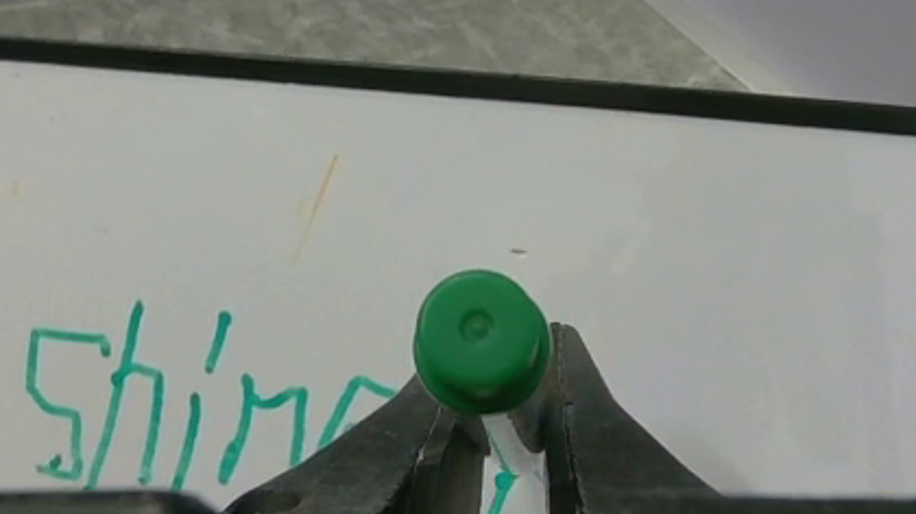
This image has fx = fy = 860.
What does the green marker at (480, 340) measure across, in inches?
About 0.6 inches.
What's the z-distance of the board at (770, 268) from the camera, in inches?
About 7.1 inches.
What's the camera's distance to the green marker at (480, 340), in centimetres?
About 9.5 centimetres.
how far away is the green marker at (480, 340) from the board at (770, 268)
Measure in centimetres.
About 10.2 centimetres.
